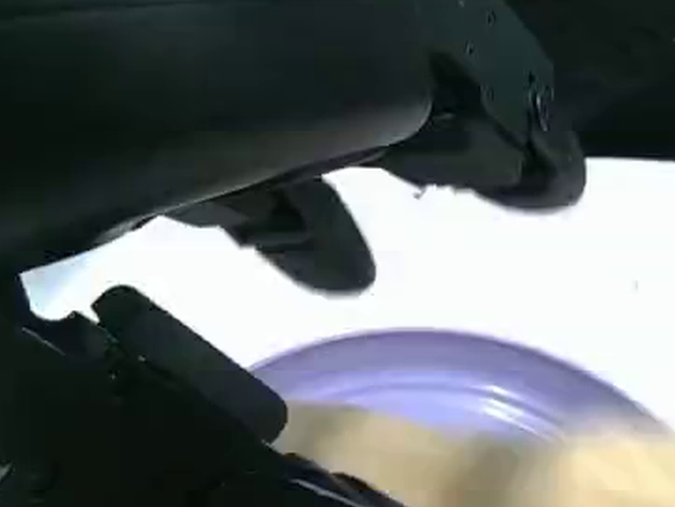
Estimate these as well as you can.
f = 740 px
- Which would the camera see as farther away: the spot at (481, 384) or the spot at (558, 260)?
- the spot at (558, 260)
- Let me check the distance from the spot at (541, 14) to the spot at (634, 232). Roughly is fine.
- 40cm
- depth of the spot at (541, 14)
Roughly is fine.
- 74cm
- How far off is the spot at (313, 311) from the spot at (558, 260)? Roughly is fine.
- 14cm
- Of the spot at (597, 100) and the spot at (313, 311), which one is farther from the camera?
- the spot at (597, 100)
